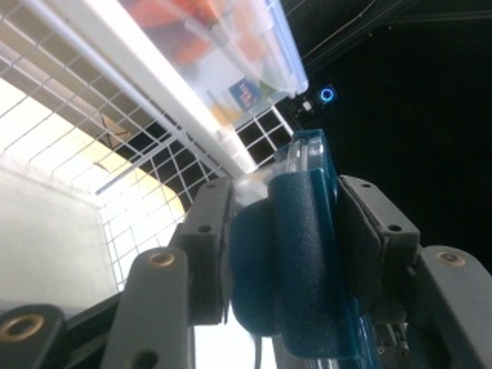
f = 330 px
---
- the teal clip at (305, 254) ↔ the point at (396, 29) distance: 162.4 centimetres
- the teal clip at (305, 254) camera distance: 8.9 centimetres
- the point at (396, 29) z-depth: 141.8 centimetres
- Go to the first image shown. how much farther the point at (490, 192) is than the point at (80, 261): 98.0 centimetres
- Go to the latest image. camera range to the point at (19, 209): 29.1 centimetres
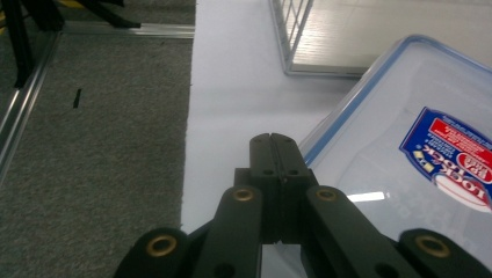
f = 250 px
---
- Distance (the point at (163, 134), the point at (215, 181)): 87.3 centimetres
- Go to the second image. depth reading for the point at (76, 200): 86.3 centimetres
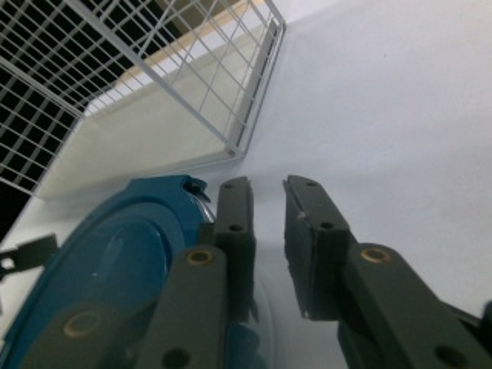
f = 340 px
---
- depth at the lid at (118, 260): 15.7 centimetres
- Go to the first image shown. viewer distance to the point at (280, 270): 9.1 centimetres
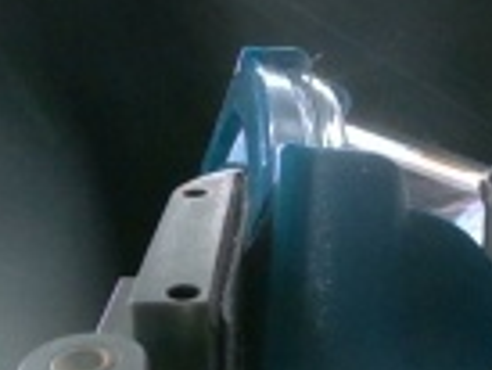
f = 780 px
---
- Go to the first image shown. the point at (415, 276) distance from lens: 7.0 centimetres
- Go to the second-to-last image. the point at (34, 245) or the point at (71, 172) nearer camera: the point at (34, 245)
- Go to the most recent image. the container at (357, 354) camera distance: 9.3 centimetres
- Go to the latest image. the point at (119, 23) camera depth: 166.8 centimetres
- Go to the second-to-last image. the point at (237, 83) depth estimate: 28.0 centimetres
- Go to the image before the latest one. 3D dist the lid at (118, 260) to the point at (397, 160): 14.3 centimetres
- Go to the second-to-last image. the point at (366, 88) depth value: 20.6 centimetres
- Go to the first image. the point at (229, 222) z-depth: 9.8 centimetres
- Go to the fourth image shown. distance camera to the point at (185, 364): 8.0 centimetres
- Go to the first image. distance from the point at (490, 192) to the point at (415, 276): 154.7 centimetres
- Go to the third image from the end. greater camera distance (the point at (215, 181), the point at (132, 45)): the point at (132, 45)
